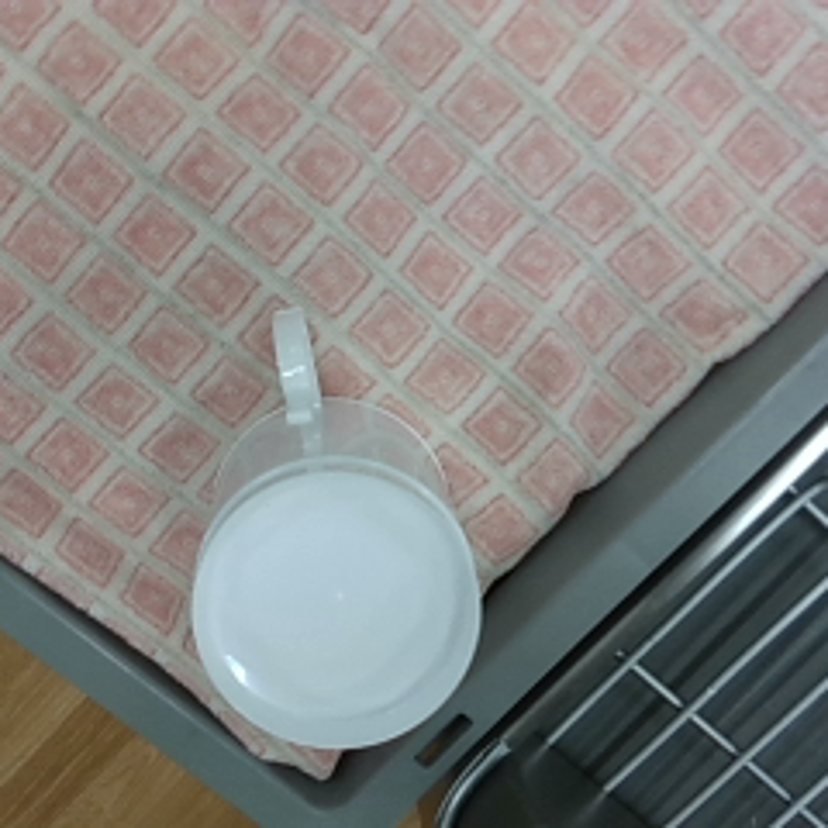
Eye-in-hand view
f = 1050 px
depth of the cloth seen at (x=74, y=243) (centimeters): 29.6
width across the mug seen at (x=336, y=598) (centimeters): 6.2
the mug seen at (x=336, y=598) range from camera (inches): 9.6
